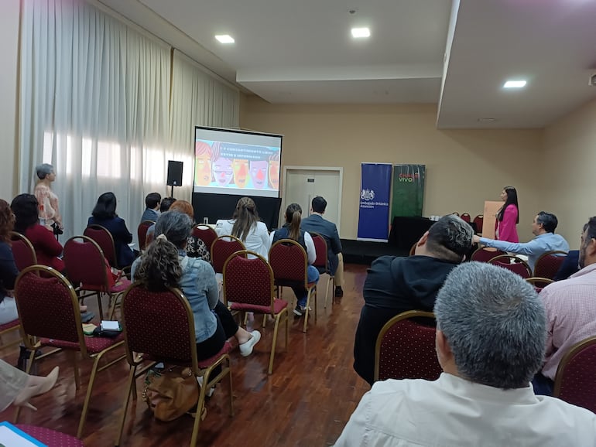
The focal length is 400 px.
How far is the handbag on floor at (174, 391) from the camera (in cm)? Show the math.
Endpoints: (143, 394), (199, 394)
True size ≈ 30.1 cm
Apparent size = 199 - 143 = 56 px
Distance = focal length · true size / apparent size = 400 · 30.1 / 56 = 215.0 cm
